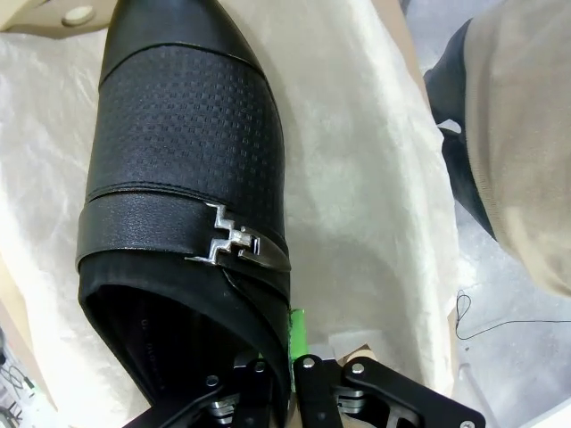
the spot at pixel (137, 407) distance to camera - 33.3 cm
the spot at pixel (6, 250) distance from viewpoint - 27.7 cm
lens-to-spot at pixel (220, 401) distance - 8.7 cm
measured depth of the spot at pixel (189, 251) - 9.0 cm
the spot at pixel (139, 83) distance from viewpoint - 10.6 cm
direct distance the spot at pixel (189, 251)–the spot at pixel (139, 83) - 6.9 cm
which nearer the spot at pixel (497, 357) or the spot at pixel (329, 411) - the spot at pixel (329, 411)
